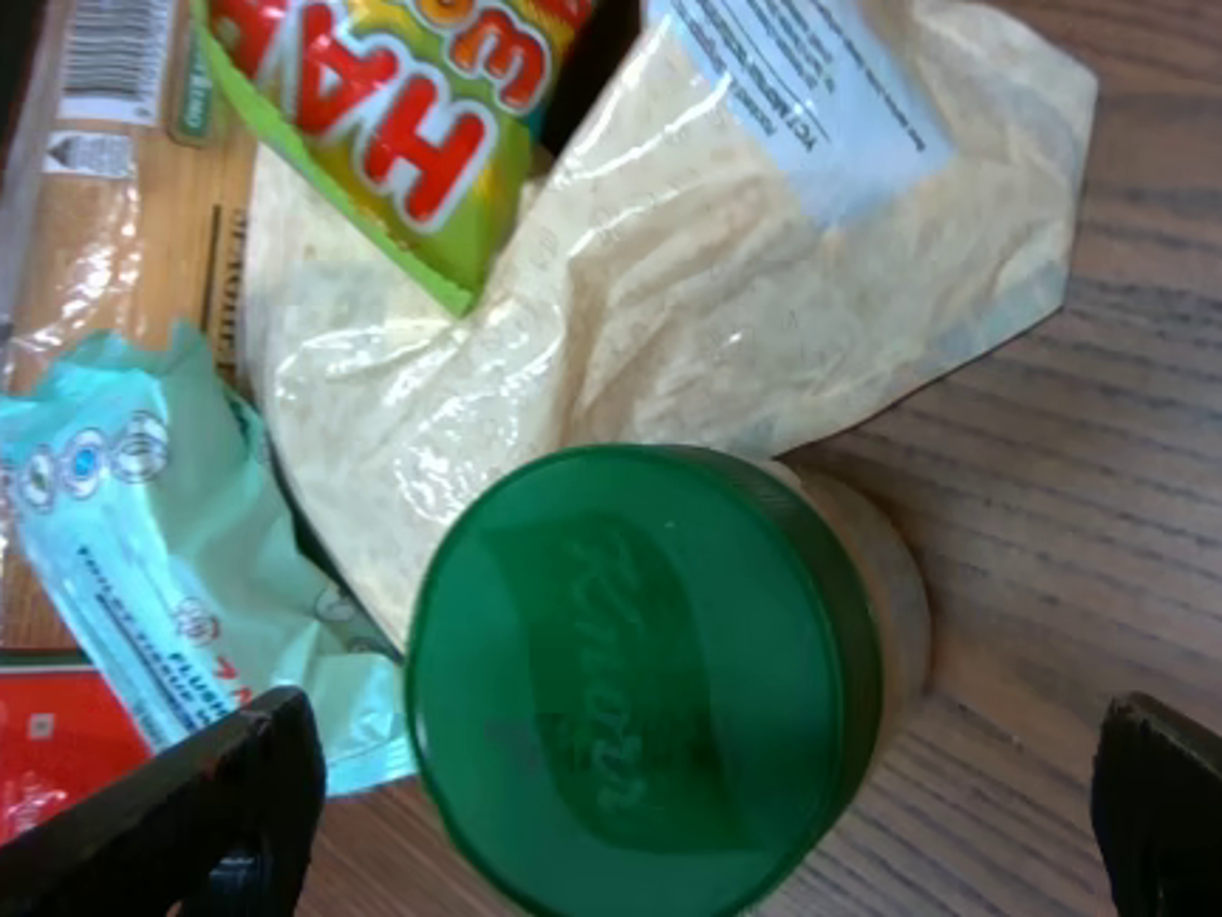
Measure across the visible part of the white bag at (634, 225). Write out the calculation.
Real span ~ 17.7 cm
Edge pixels: (271, 428), (1008, 18)
Apparent span = sqrt((1008 - 271)**2 + (428 - 18)**2) = 843 px
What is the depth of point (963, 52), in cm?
18.3
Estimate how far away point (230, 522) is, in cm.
18.9
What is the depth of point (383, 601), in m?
0.199
